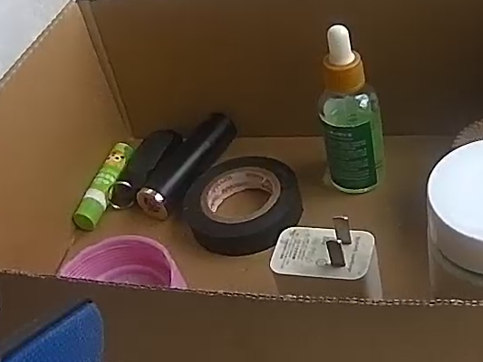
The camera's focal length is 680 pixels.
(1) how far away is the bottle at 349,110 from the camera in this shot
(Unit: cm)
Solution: 34.9 cm or so.
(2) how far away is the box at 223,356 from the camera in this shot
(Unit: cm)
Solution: 21.9 cm or so.
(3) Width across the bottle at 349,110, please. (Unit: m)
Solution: About 0.031 m across.
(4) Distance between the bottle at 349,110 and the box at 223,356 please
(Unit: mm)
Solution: I'd say 164 mm.
